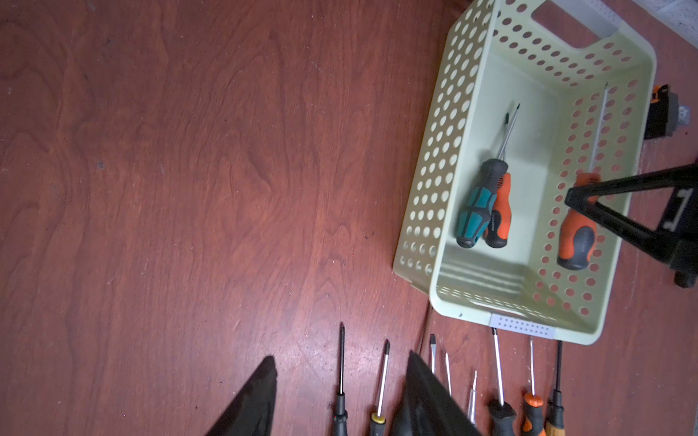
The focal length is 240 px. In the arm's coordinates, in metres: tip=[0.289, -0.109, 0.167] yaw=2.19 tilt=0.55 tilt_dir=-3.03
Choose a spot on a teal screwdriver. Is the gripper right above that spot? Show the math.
Teal screwdriver: pixel (476, 214)
Where the gripper would land: (300, 275)
Gap right in the image ≈ 0.185 m
Gap up in the image ≈ 0.058 m
Image right, in the arm's axes = (cos(yaw), sin(yaw)) = (cos(2.19), sin(2.19)) = (-0.580, 0.814)
Image up, in the arm's axes = (-sin(yaw), cos(yaw)) = (-0.814, -0.580)
Move = gap right × image right + gap up × image up = 0.185 × (-0.580, 0.814) + 0.058 × (-0.814, -0.580) = (-0.155, 0.117) m
Target = tip + move = (0.289, -0.109) + (-0.155, 0.117) = (0.134, 0.008) m
Distance to move = √((-0.155)² + 0.117²) = 0.194 m
Lined up (within 0.02 m)? 0.194 ≥ 0.02, so no
